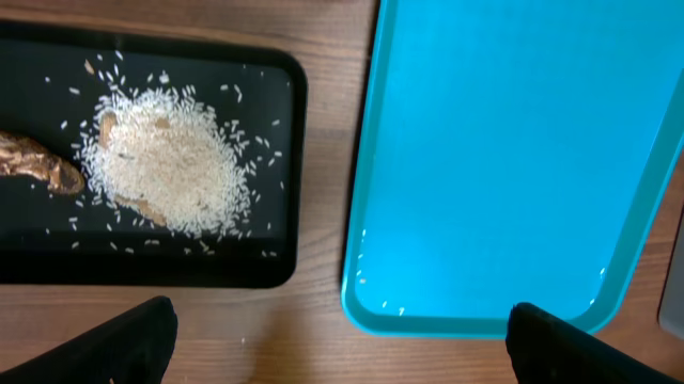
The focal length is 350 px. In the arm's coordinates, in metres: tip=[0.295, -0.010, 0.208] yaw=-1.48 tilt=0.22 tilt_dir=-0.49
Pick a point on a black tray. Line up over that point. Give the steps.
Black tray: pixel (44, 51)
Where the gripper would land: (312, 166)
Error right in the image ≈ -0.192 m
Error up in the image ≈ 0.089 m
Image right, in the arm's axes = (cos(yaw), sin(yaw)) = (cos(-1.48), sin(-1.48)) = (0.091, -0.996)
Image up, in the arm's axes = (-sin(yaw), cos(yaw)) = (0.996, 0.091)
Move = error right × image right + error up × image up = -0.192 × (0.091, -0.996) + 0.089 × (0.996, 0.091) = (0.071, 0.199) m
Goal = tip + move = (0.295, -0.010) + (0.071, 0.199) = (0.366, 0.189) m
Length of the move = √(0.071² + 0.199²) = 0.211 m
Lined up before moving (within 0.02 m)? 0.211 ≥ 0.02, so no
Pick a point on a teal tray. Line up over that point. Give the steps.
Teal tray: pixel (524, 117)
Where the gripper would land: (312, 166)
Error right in the image ≈ 0.190 m
Error up in the image ≈ 0.042 m
Image right, in the arm's axes = (cos(yaw), sin(yaw)) = (cos(-1.48), sin(-1.48)) = (0.091, -0.996)
Image up, in the arm's axes = (-sin(yaw), cos(yaw)) = (0.996, 0.091)
Move = error right × image right + error up × image up = 0.190 × (0.091, -0.996) + 0.042 × (0.996, 0.091) = (0.059, -0.185) m
Goal = tip + move = (0.295, -0.010) + (0.059, -0.185) = (0.354, -0.195) m
Length of the move = √(0.059² + (-0.185)²) = 0.194 m
Lined up before moving (within 0.02 m)? 0.194 ≥ 0.02, so no
